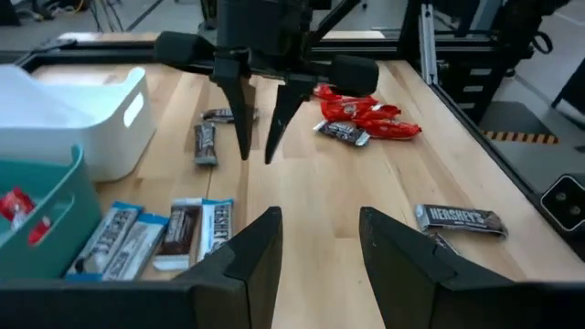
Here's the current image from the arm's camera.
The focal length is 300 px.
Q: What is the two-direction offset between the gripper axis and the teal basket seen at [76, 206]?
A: left: 19.8 cm / down: 6.2 cm
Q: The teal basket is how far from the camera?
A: 25.1 cm
